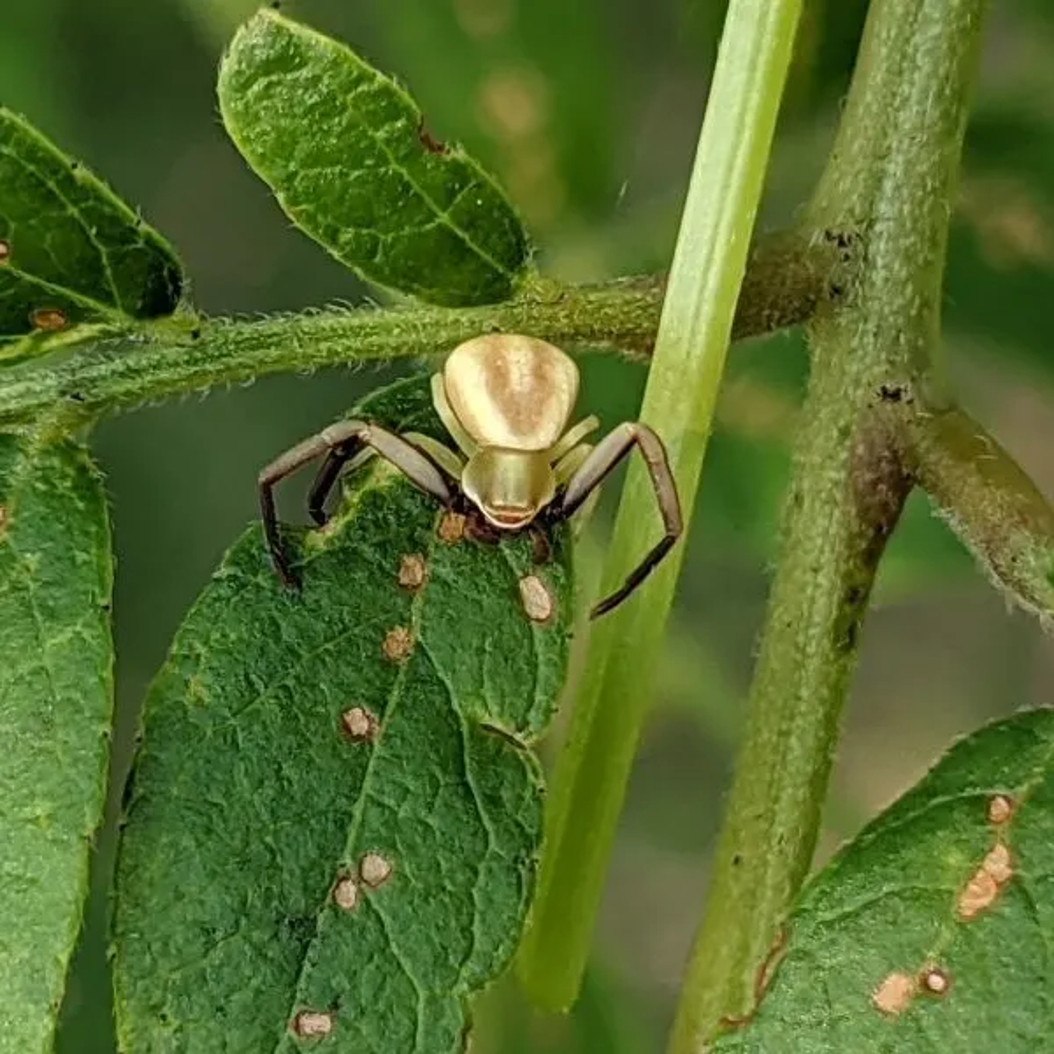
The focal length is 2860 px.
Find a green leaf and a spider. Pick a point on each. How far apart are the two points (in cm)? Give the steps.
Green leaf: pixel (338, 794), depth ≈ 10.2 cm
Spider: pixel (494, 450), depth ≈ 11.5 cm
Difference in the image plane ≈ 1.4 cm
Depth difference = 11.5 - 10.2 = 1.3 cm
Total distance = √(difference in the image plane² + depth difference²) = √(1.4² + 1.3²) = 1.9 cm
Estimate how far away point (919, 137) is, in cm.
11.5
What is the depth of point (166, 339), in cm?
10.8
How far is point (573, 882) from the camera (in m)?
0.111
